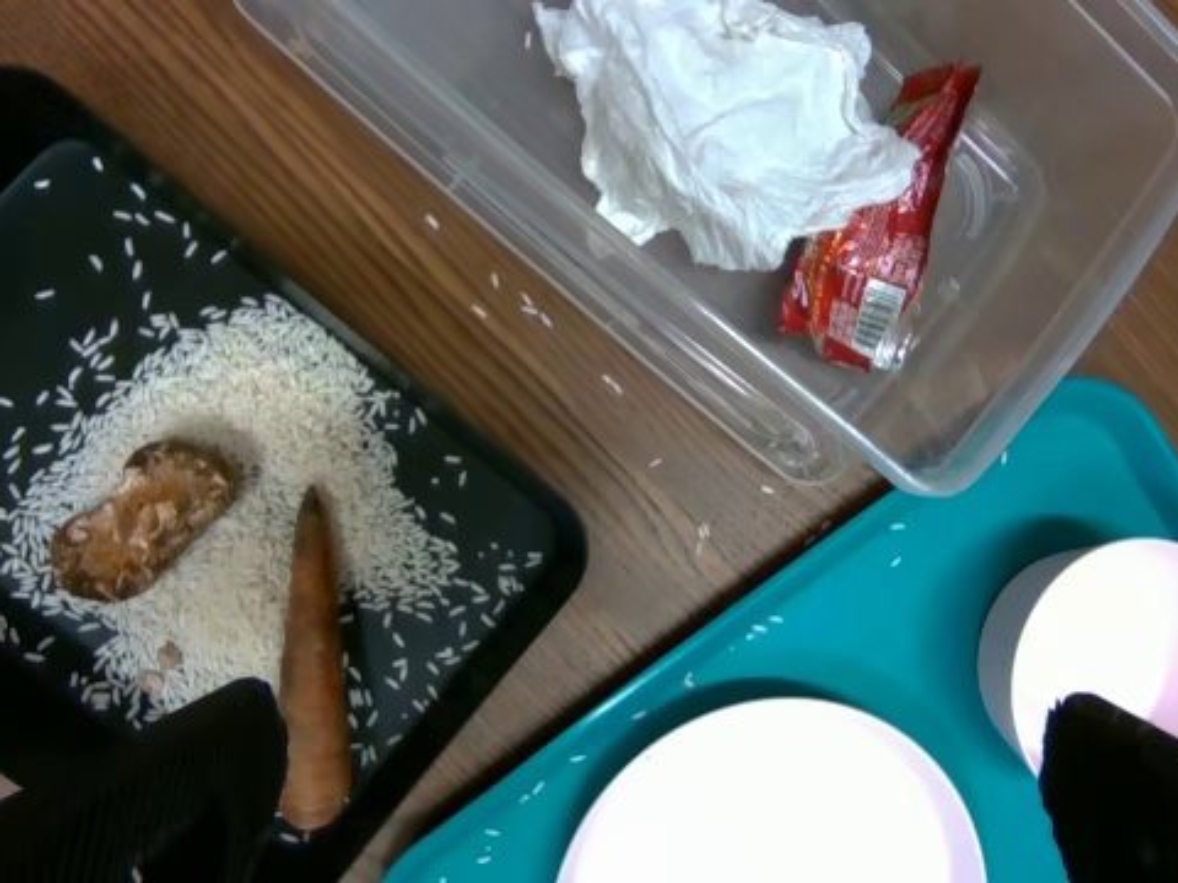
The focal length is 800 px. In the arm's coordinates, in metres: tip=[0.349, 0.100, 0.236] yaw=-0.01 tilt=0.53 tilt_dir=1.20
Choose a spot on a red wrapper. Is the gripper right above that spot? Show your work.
Red wrapper: pixel (852, 290)
Going straight down, the gripper lands at: (549, 545)
Error right in the picture ≈ 0.123 m
Error up in the picture ≈ 0.107 m
Picture right, in the arm's axes = (cos(yaw), sin(yaw)) = (cos(-0.01), sin(-0.01)) = (1.000, -0.010)
Picture up, in the arm's axes = (-sin(yaw), cos(yaw)) = (0.010, 1.000)
Move = error right × picture right + error up × picture up = 0.123 × (1.000, -0.010) + 0.107 × (0.010, 1.000) = (0.124, 0.106) m
Goal = tip + move = (0.349, 0.100) + (0.124, 0.106) = (0.473, 0.206) m
Length of the move = √(0.124² + 0.106²) = 0.163 m
Lined up (within 0.02 m)? 0.163 ≥ 0.02, so no
